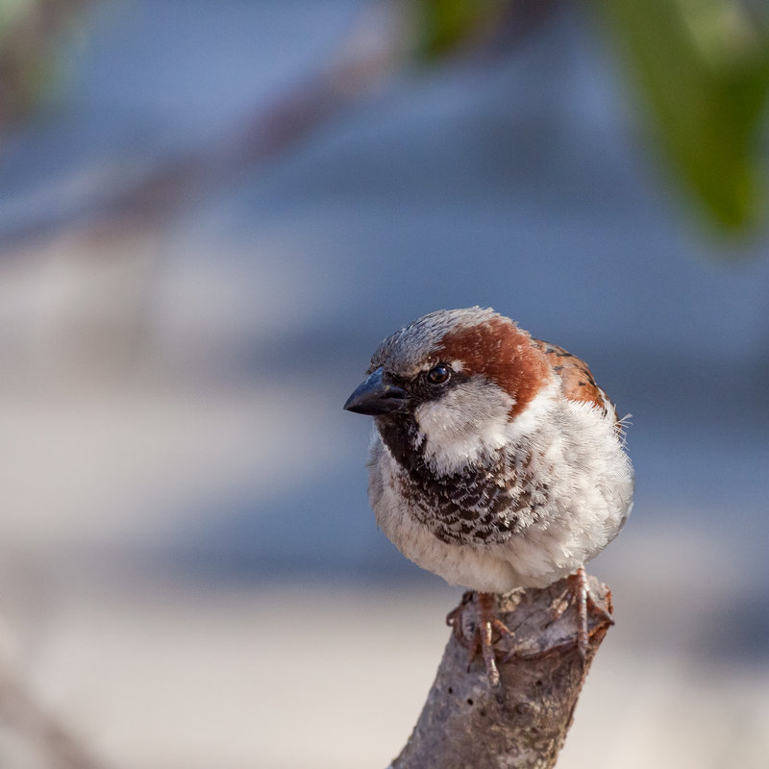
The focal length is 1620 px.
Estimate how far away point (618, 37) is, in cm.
28.3
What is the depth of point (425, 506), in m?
0.306
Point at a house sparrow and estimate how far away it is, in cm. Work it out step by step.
Location: (491, 459)
Edge pixels: (422, 318), (581, 650)
Apparent size = √((581 − 422)² + (650 − 318)²) = 368 px
Actual size ≈ 6.8 cm
Distance from the camera = focal length × actual size ÷ apparent size = 1620 × 6.8 ÷ 368 = 29.9 cm
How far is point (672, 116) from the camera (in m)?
0.282
